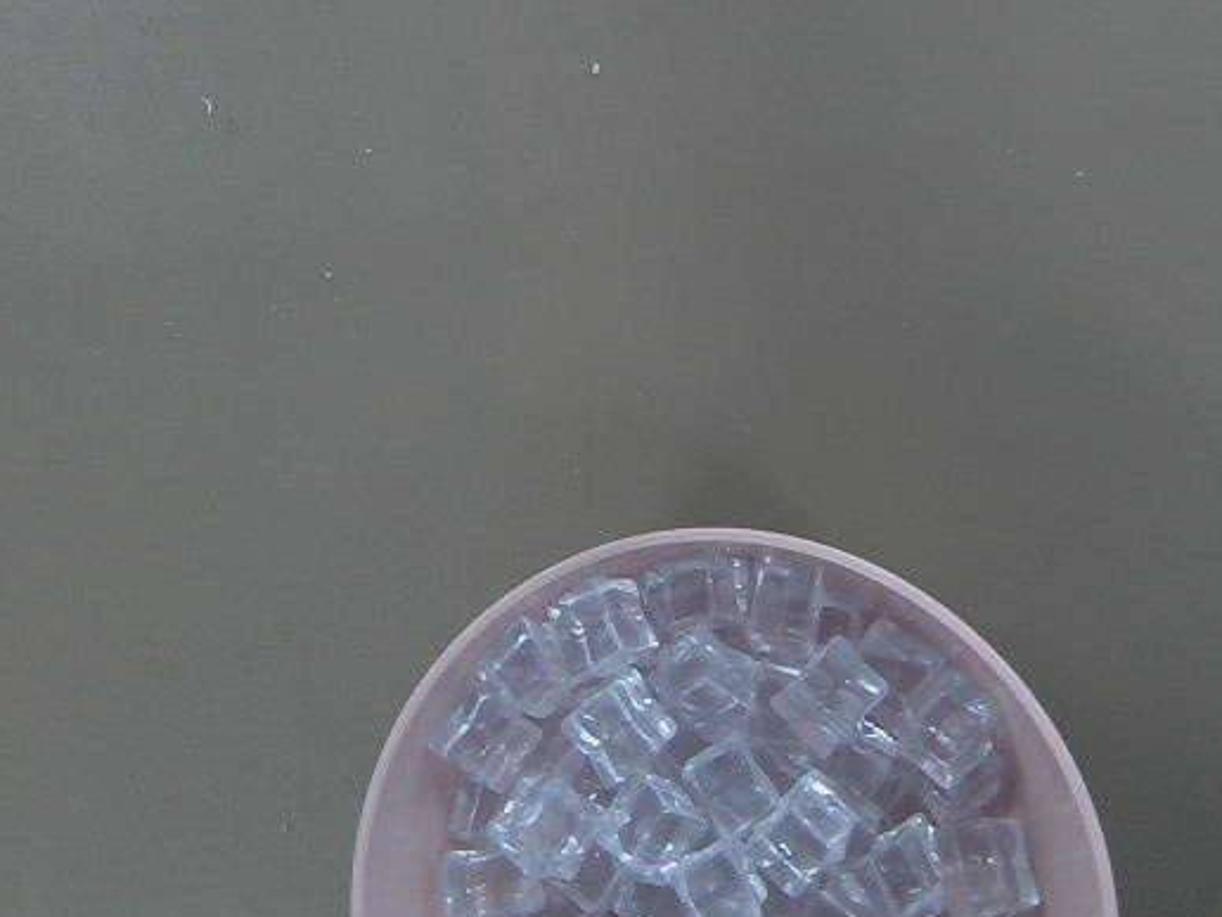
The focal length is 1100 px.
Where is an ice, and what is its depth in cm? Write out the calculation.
Pixel: (837, 690)
Opposite edges: (799, 732), (866, 665)
Span in pixels = √((866 − 799)² + (732 − 665)²) = 95 px
Actual span ≈ 2.8 cm
Distance from the camera = focal length × actual span / span in pixels = 1100 × 2.8 / 95 = 32.4 cm
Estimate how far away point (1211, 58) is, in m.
0.376
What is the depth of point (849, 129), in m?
0.391
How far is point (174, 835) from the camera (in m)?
0.404
